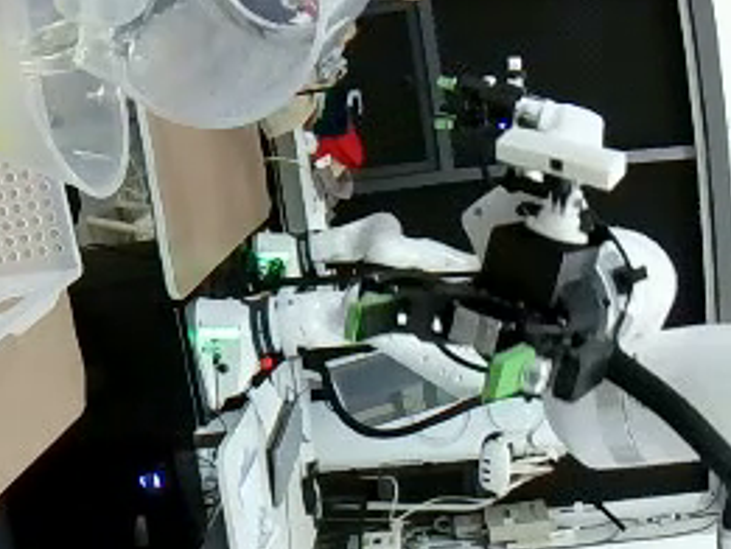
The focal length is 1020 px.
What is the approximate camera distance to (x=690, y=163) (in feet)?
14.888

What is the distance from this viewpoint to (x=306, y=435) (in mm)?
2834

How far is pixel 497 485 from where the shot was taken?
2.857 metres

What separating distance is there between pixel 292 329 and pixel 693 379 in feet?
4.325

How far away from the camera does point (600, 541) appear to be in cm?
459.6

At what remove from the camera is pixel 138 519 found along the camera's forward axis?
2.638 metres

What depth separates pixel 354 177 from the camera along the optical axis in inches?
178.09

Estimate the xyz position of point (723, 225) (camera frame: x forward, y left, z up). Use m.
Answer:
(4.377, -1.607, 0.250)

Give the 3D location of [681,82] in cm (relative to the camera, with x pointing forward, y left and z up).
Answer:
(449.3, -145.9, 90.2)

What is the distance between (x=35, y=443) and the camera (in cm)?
78.3

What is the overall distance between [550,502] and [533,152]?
4.382 meters

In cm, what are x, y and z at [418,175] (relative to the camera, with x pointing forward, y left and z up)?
(456.1, -24.3, 44.9)

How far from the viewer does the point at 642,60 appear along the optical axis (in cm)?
450.2

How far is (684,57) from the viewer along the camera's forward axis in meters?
4.484

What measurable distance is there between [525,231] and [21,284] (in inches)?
14.32
